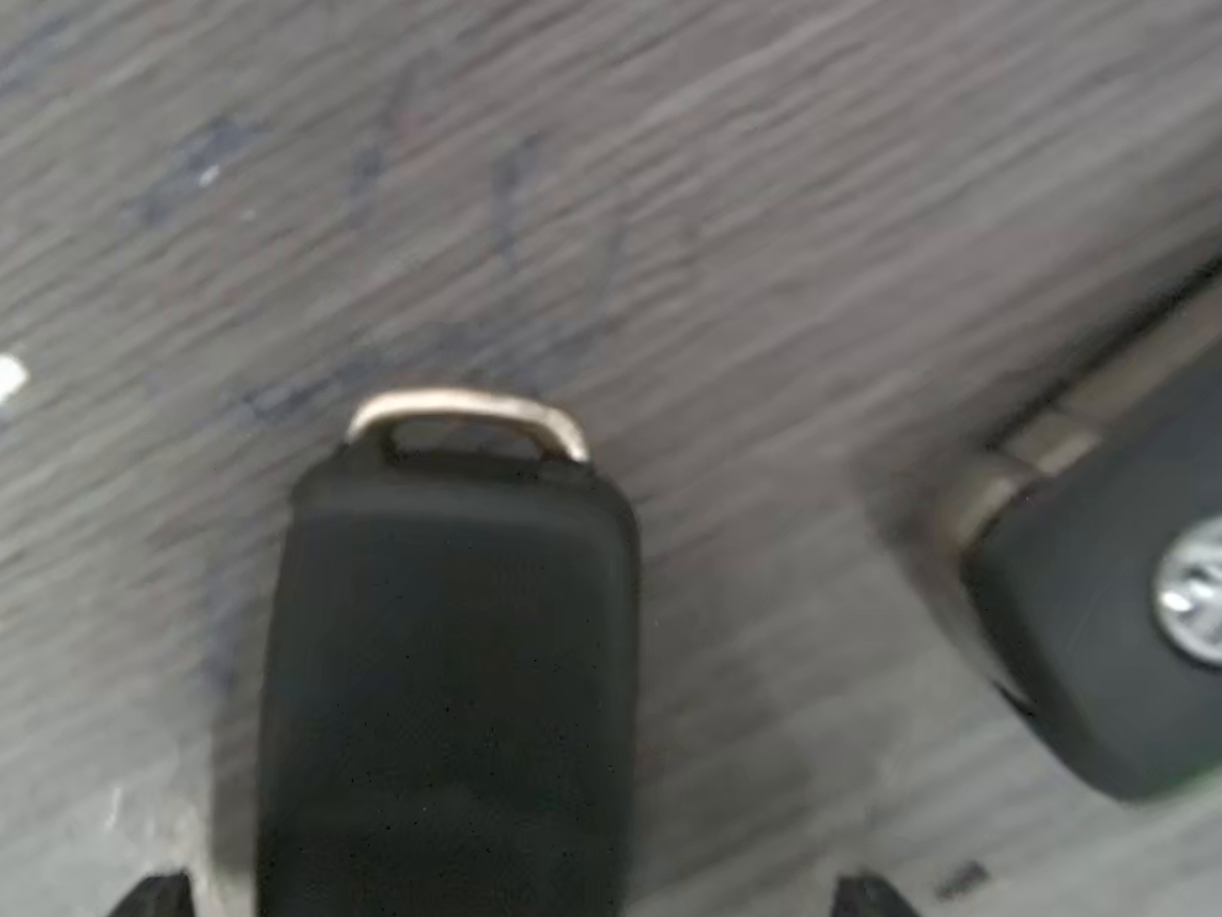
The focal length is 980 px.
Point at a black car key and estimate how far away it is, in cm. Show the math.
Location: (443, 783)
Opposite edges: (256, 775), (633, 789)
Size in the image = √((633 − 256)² + (789 − 775)²) = 377 px
Actual size ≈ 3.1 cm
Distance from the camera = focal length × actual size ÷ size in the image = 980 × 3.1 ÷ 377 = 8.1 cm
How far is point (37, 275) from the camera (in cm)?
9.1
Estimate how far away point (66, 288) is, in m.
0.091
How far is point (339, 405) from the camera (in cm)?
9.3
